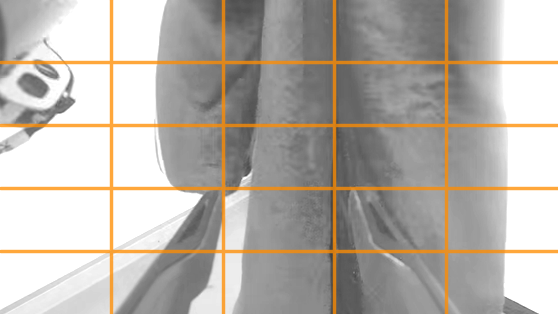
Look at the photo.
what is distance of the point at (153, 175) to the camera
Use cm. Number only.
80.6
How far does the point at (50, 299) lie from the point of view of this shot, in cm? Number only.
71.9
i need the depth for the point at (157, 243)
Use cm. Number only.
86.4
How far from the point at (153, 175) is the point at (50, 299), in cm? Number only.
37.4
